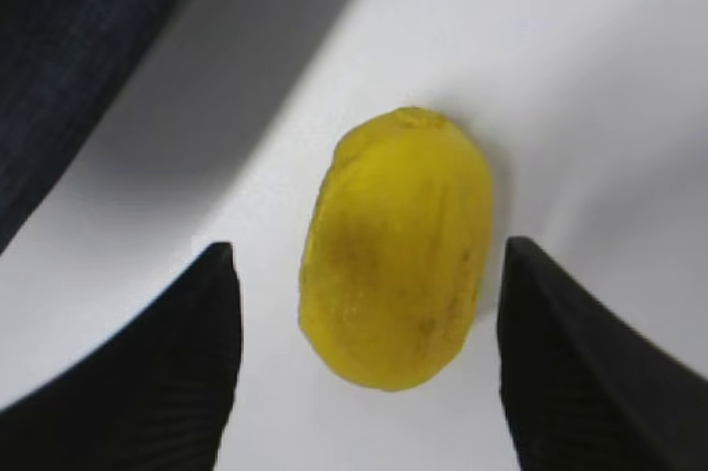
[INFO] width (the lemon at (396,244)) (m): 0.044
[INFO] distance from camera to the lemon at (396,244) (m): 0.152
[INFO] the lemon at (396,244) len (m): 0.068
